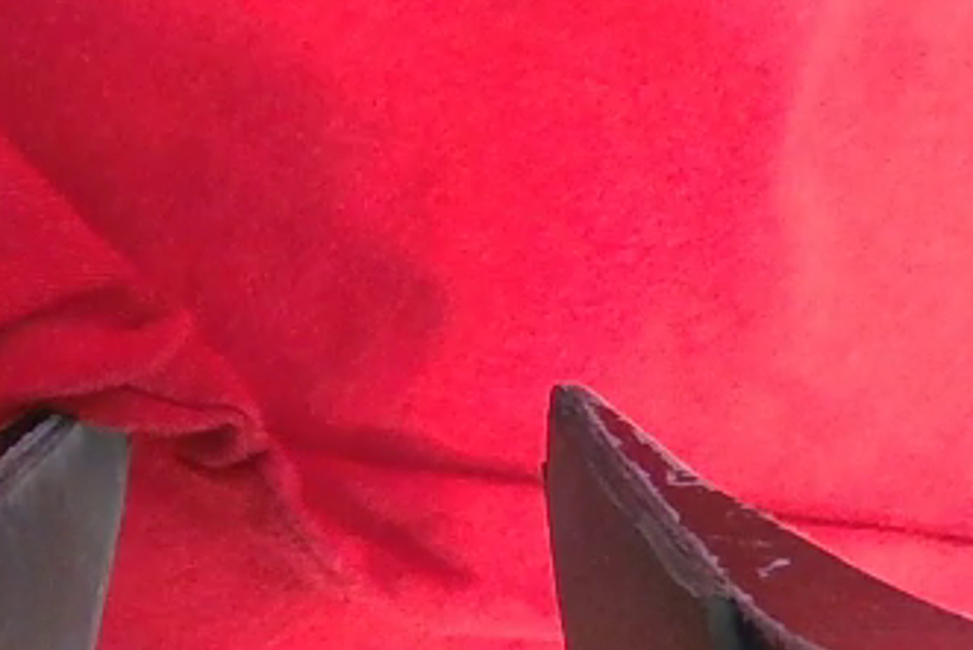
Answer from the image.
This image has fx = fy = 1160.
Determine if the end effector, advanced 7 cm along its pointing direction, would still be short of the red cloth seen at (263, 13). no
